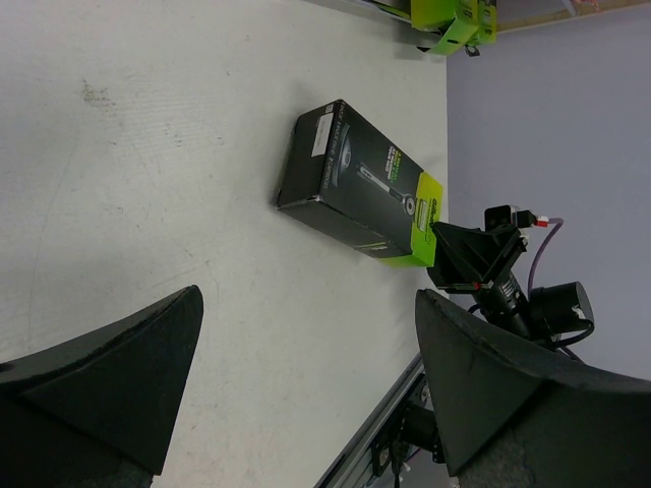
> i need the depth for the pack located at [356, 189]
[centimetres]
34.9 centimetres
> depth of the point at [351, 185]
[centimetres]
34.4 centimetres
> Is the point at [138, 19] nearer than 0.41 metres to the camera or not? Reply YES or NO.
YES
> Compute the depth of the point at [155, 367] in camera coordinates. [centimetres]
10.7 centimetres
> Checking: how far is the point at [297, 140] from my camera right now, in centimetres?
36.8 centimetres
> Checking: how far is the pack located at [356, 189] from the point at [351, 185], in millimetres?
7 millimetres
